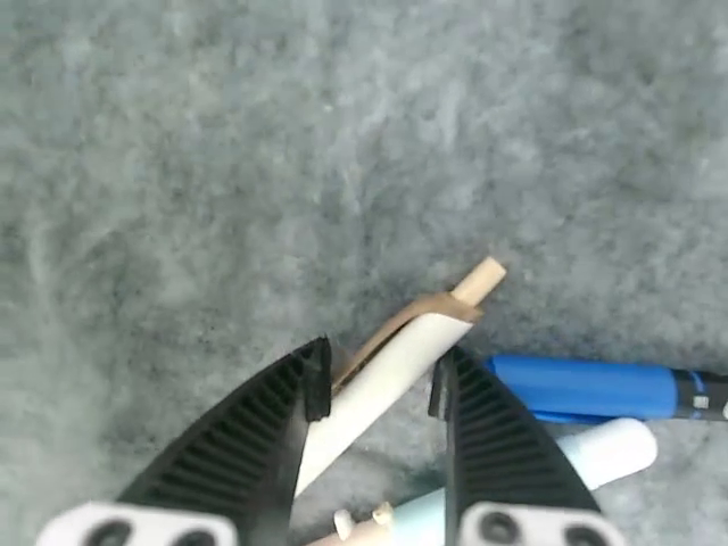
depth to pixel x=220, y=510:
81mm
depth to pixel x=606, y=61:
115mm
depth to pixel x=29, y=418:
155mm
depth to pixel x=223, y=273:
137mm
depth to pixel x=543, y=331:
136mm
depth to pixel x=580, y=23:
113mm
